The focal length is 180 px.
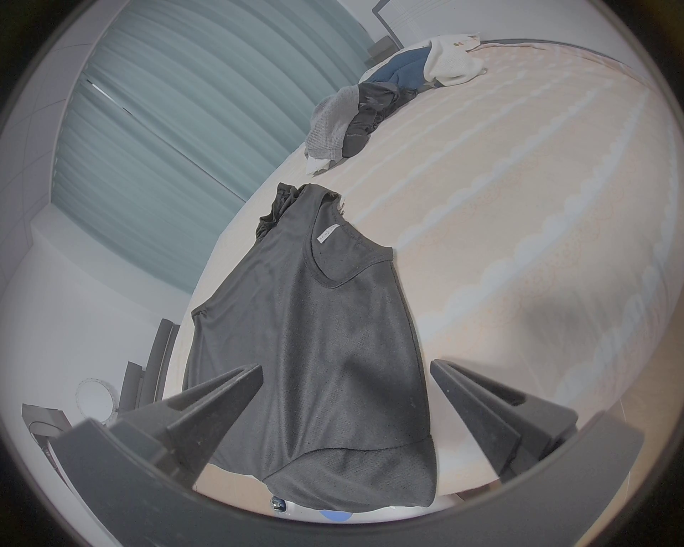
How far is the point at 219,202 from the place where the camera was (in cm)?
141.8

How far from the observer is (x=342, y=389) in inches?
4.66

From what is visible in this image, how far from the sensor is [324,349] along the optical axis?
0.147m

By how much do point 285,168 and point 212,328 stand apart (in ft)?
2.528

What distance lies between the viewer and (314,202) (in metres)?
0.301

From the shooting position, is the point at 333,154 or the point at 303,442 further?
the point at 333,154

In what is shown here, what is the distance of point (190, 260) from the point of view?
5.742ft

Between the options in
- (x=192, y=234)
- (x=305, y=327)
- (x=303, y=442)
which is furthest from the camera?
(x=192, y=234)

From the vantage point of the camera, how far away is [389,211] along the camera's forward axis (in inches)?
7.27

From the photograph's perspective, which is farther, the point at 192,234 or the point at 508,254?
the point at 192,234

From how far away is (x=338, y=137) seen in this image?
30.6 cm

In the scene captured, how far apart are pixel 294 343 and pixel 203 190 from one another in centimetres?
181.5

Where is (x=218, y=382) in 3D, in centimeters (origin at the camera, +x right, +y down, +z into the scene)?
(-5.2, 4.6, 6.2)

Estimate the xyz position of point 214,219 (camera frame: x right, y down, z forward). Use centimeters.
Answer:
(-121.8, -51.7, 151.3)

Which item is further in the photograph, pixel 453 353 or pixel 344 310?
pixel 344 310

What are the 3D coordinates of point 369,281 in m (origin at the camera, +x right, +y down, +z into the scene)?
(0.022, 0.007, 0.149)

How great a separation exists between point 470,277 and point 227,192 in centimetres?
181.8

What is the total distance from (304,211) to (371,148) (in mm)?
171

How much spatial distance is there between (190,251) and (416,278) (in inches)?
91.46

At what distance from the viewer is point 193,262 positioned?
1.786m

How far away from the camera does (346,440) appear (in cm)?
9.5

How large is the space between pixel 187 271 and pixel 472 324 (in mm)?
2629

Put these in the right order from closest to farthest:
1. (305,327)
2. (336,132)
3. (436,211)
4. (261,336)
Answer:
1. (436,211)
2. (305,327)
3. (261,336)
4. (336,132)
